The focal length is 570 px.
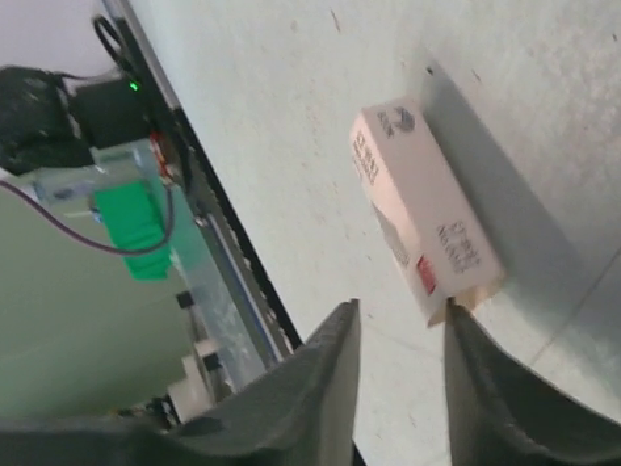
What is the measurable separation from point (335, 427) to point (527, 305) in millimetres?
64

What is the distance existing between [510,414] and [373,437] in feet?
0.82

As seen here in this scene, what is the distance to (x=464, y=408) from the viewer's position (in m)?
0.10

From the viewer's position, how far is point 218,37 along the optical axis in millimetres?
321

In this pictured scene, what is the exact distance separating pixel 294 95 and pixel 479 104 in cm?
12.5

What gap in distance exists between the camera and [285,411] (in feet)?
0.26

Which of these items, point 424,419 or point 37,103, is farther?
point 37,103

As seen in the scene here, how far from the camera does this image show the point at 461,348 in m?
0.11

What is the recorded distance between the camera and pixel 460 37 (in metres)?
0.13

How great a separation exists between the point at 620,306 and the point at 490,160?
1.81 inches

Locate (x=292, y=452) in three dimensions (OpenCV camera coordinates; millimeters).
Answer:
(-2, 25, 66)

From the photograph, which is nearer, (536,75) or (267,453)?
(267,453)

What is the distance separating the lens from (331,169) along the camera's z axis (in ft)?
0.76

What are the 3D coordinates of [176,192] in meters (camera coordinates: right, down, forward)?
(-0.146, -0.045, 0.668)

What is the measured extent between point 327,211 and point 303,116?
0.138 feet

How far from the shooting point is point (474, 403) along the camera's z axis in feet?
0.30

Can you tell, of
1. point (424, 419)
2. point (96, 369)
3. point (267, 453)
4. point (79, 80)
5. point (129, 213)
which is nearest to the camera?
point (267, 453)

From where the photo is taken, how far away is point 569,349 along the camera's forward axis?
0.13m

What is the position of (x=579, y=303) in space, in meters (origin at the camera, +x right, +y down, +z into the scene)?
(0.060, 0.016, 0.119)

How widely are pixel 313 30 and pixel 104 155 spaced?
87.7cm

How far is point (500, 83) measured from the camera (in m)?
0.12

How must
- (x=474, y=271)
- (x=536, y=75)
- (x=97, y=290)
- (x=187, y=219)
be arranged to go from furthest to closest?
(x=97, y=290) → (x=187, y=219) → (x=474, y=271) → (x=536, y=75)

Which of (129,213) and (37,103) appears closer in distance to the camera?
(37,103)
